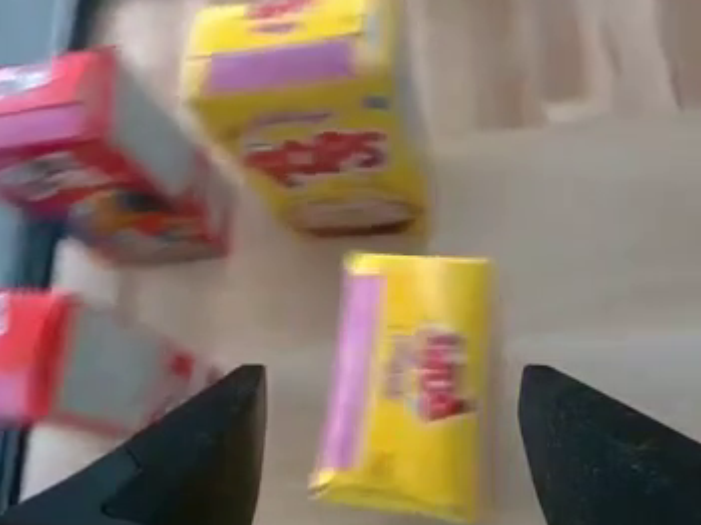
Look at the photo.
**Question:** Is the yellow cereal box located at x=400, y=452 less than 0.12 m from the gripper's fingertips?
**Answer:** yes

